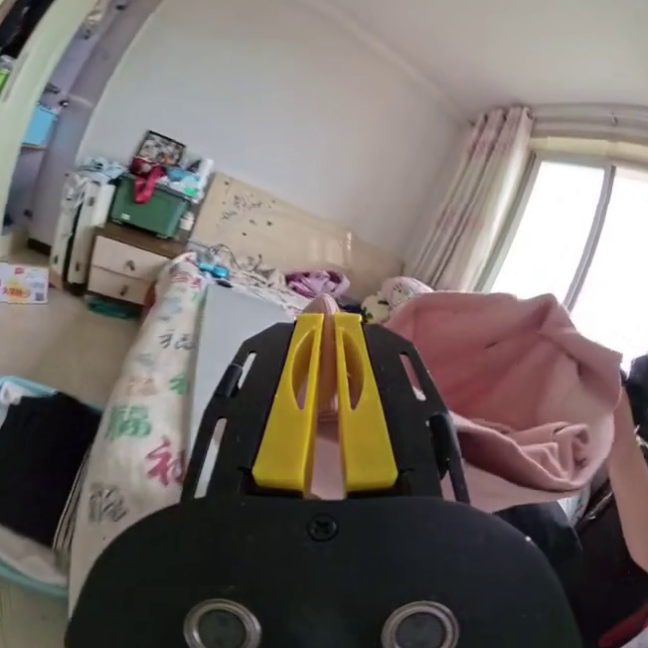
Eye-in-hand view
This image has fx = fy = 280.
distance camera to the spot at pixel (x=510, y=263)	2.24 meters.
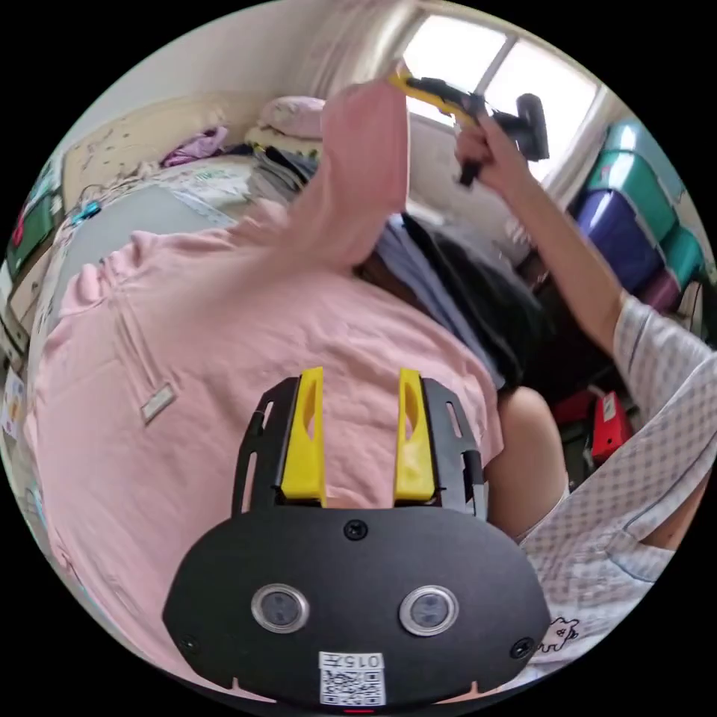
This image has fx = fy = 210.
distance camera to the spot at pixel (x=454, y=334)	0.36 meters.
